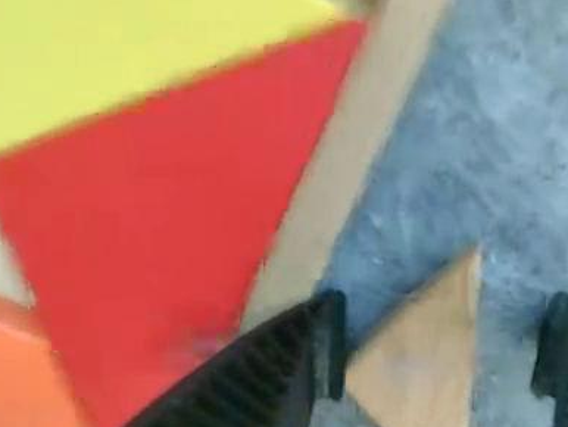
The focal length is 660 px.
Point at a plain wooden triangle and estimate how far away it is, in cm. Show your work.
Location: (418, 393)
Opposite edges: (350, 365), (474, 376)
Size in pixels = sqrt((474 - 350)^2 + (376 - 365)^2) = 124 px
Physical size ≈ 2.2 cm
Distance from the camera = focal length * physical size / size in pixels = 660 * 2.2 / 124 = 11.7 cm
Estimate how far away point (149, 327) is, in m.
0.111
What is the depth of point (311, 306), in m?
0.112
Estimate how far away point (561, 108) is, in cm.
11.5
